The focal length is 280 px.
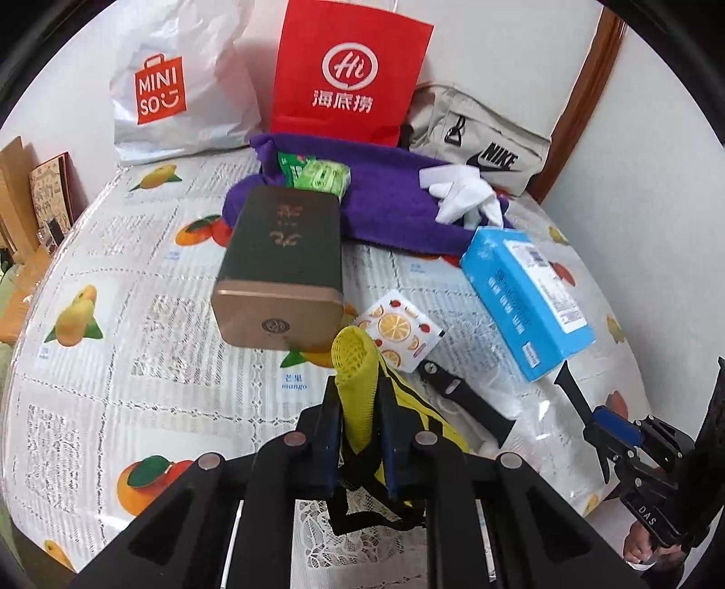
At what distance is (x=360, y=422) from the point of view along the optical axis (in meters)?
0.10

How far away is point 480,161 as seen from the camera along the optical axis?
1.454 ft

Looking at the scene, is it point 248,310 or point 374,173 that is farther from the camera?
point 374,173

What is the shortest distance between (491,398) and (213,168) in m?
0.44

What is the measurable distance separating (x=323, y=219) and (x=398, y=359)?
0.12 m

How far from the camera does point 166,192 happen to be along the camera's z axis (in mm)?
270

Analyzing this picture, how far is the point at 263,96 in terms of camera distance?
34.8cm

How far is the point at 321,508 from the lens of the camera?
0.14 metres

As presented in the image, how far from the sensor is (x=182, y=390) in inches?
6.20

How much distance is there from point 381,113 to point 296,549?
54.7 centimetres

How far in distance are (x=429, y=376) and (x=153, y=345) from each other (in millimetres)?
215

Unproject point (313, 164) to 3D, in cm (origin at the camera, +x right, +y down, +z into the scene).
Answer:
(-5.2, -17.6, 28.9)

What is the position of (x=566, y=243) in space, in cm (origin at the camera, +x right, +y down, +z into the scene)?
(45.6, -15.4, 46.9)

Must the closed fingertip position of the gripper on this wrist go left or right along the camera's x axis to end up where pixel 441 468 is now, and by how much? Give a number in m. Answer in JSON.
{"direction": "right", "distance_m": 0.022}

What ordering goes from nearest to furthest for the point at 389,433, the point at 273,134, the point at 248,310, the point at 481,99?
the point at 389,433 < the point at 248,310 < the point at 273,134 < the point at 481,99

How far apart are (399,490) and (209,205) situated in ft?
1.06

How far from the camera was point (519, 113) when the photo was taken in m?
0.48

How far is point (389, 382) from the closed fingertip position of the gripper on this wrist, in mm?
24

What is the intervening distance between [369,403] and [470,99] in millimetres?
541

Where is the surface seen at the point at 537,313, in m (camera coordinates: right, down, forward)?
(0.156, -0.001, 0.206)

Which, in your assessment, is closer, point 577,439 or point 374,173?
point 577,439

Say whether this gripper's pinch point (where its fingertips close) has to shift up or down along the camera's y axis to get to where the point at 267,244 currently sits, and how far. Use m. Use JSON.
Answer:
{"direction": "up", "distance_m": 0.080}

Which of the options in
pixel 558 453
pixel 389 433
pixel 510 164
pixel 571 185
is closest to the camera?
pixel 389 433

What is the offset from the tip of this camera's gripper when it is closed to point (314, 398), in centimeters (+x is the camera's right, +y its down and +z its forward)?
(-2.9, 2.2, 5.0)

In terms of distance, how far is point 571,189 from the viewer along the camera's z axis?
0.55 meters

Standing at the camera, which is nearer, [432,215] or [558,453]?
[558,453]

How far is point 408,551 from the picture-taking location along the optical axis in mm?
128
